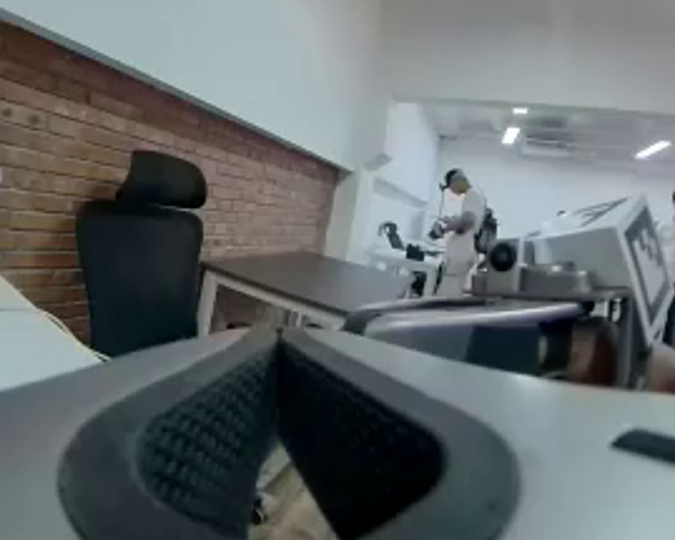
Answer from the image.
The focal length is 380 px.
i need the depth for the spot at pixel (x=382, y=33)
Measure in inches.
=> 111.7 in.
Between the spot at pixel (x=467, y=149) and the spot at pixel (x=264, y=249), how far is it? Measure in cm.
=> 488.3 cm.
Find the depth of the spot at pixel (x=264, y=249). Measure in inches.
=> 90.2 in.
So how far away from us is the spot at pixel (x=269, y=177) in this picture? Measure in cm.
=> 211.2 cm.
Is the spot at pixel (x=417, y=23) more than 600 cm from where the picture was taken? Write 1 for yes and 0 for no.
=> 0
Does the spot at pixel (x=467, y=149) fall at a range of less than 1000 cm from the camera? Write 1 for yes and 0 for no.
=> 1
